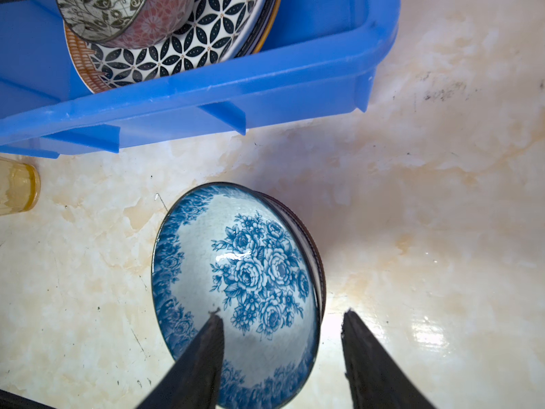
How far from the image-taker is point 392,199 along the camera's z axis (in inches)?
6.69

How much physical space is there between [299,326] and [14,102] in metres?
0.342

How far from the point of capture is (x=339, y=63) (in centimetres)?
9.1

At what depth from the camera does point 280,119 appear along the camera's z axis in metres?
0.187

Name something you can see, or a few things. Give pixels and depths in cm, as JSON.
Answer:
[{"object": "blue bowl", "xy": [240, 276], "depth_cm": 17.8}, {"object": "table", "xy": [460, 177], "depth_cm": 15.5}]

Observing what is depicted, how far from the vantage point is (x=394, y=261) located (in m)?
0.170

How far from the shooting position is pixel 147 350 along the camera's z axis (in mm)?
252

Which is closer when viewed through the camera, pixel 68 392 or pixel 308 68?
pixel 308 68

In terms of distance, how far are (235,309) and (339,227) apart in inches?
3.90

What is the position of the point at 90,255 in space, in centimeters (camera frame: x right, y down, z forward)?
(-21.3, 5.5, 28.2)

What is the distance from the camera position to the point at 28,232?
1.059ft

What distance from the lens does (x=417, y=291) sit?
166 millimetres

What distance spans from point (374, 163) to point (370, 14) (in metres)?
0.106

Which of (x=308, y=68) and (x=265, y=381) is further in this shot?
(x=265, y=381)

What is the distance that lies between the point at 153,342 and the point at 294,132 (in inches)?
9.62

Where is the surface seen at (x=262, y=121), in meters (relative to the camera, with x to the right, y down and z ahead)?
(-0.008, -0.066, 0.190)

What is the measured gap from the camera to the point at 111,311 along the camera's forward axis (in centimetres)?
27.0

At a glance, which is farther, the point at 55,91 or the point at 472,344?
the point at 55,91
